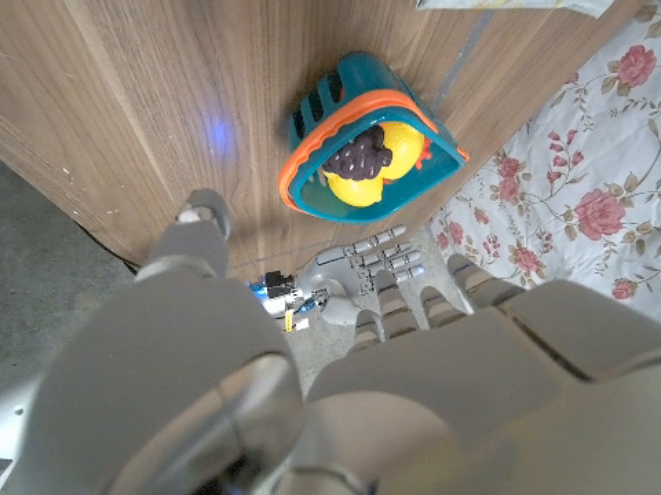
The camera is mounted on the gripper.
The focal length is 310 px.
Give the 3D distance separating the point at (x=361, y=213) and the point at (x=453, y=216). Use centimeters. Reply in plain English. About 52.5 cm, straight-line.
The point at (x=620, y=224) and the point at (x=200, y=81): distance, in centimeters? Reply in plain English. Close to 64.4 cm.
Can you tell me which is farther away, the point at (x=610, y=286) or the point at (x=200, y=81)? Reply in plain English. Farther: the point at (x=610, y=286)
